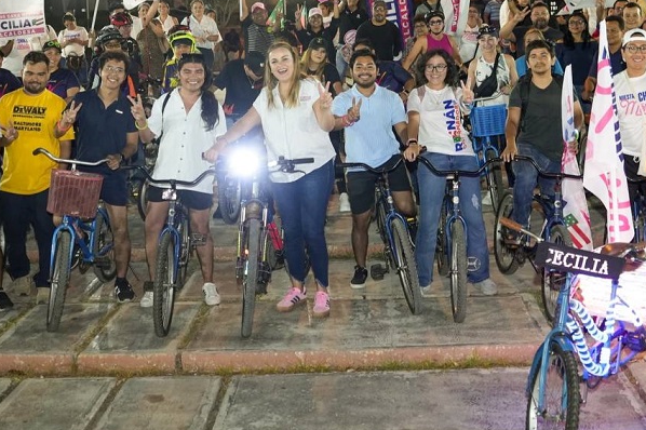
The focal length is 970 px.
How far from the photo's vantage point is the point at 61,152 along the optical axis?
26.5 feet

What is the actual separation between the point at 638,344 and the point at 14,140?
5.19 m

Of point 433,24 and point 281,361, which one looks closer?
point 281,361

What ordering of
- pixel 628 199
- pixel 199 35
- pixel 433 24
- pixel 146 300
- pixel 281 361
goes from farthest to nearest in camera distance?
pixel 199 35 → pixel 433 24 → pixel 146 300 → pixel 281 361 → pixel 628 199

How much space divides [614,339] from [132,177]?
4.32 metres

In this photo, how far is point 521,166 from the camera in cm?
808

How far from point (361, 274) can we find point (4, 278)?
3327mm

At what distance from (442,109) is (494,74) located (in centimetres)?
288

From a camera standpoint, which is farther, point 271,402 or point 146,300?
point 146,300

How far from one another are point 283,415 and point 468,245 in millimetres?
2605

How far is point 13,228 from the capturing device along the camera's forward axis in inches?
321

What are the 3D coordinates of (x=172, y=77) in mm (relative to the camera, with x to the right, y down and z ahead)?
(-1720, -1573, 11031)

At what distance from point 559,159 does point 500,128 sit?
1.77m

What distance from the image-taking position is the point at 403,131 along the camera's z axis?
7862mm

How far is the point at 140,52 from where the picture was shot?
1522cm

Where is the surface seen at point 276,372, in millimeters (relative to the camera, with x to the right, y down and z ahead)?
(-323, 1081, 6719)

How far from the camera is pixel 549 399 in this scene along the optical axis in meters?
4.76

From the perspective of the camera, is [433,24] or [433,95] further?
[433,24]

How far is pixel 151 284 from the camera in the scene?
812 centimetres

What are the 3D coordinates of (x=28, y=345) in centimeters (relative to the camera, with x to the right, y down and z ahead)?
(-214, 94, 711)

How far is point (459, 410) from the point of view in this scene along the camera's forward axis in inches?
232

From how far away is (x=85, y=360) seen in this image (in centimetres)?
687

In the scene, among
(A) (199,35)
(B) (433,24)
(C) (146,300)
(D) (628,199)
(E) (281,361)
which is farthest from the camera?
(A) (199,35)
